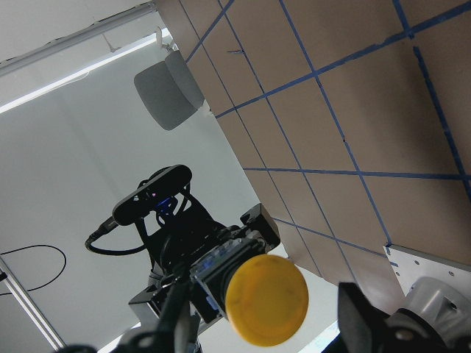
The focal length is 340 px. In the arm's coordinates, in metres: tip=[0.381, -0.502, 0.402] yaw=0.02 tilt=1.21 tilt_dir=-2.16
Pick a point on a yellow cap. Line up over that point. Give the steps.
Yellow cap: pixel (267, 298)
Going straight down, the gripper lands at: (262, 299)
Offset right in the picture: about 0.001 m
Offset up in the picture: about 0.003 m
Picture right, in the arm's axes = (cos(yaw), sin(yaw)) = (cos(0.02), sin(0.02)) = (1.000, 0.020)
Picture up, in the arm's axes = (-sin(yaw), cos(yaw)) = (-0.020, 1.000)
Move = offset right * picture right + offset up * picture up = 0.001 * (1.000, 0.020) + 0.003 * (-0.020, 1.000) = (0.001, 0.003) m
Goal = tip + move = (0.381, -0.502) + (0.001, 0.003) = (0.382, -0.499) m
Distance to move = sqrt(0.001^2 + 0.003^2) = 0.003 m
Lined up already (within 0.02 m)? 0.003 < 0.02, so yes
